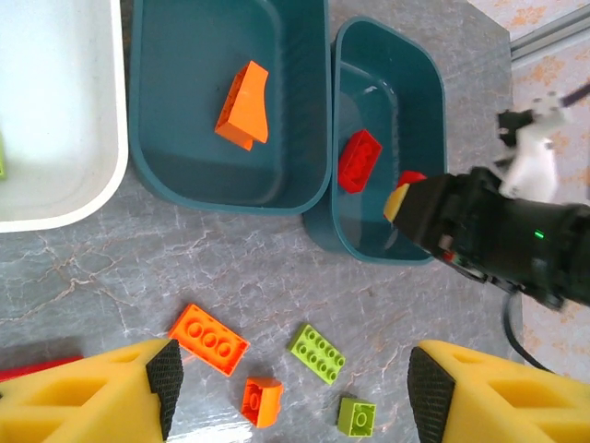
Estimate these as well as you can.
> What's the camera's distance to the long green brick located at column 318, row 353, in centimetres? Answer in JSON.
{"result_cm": 36.1}
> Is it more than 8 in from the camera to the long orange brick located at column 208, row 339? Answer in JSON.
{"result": true}
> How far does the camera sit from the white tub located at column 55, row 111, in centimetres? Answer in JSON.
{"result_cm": 26.0}
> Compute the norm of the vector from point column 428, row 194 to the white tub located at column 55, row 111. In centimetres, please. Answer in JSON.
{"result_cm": 28.3}
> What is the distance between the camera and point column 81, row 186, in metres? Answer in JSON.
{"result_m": 0.263}
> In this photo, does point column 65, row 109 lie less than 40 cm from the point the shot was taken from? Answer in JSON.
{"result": true}
